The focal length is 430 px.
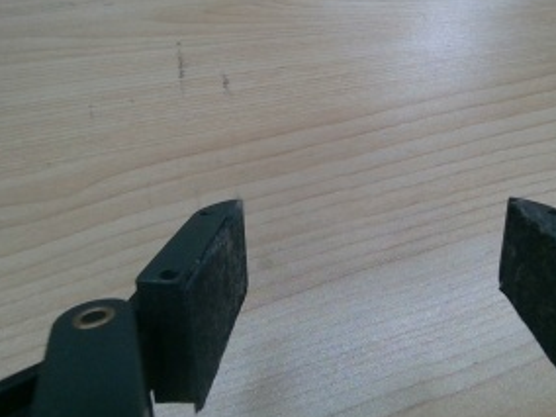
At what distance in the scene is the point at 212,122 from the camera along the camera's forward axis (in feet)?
0.660

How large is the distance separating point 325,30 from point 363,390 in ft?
0.616

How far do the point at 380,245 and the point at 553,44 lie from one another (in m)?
0.169

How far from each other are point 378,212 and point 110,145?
121mm

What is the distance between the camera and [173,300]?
71 mm

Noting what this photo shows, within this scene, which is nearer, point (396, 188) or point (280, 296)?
point (280, 296)

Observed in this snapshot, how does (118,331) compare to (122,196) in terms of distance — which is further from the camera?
(122,196)

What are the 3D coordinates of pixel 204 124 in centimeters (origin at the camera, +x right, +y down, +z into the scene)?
(-3.3, -3.9, 20.1)

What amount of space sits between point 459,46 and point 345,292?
15.9cm

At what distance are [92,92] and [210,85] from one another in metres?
0.056

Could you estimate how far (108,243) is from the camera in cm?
17.0

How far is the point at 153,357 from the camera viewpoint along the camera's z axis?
74mm

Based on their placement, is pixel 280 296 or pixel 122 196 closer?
pixel 280 296

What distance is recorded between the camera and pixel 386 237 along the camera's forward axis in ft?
0.533

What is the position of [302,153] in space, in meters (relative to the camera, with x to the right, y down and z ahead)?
(0.011, -0.024, 0.188)

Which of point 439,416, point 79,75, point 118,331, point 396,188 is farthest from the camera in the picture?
point 79,75

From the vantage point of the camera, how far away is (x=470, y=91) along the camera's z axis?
203mm

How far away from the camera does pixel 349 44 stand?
228mm

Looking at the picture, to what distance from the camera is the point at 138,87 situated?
0.712 ft

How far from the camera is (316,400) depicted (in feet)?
0.438

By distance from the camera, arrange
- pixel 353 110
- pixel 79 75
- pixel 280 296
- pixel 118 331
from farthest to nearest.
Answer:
pixel 79 75 > pixel 353 110 > pixel 280 296 > pixel 118 331

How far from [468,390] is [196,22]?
0.740ft

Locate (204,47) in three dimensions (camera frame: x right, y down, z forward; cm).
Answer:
(-3.8, -8.6, 23.2)
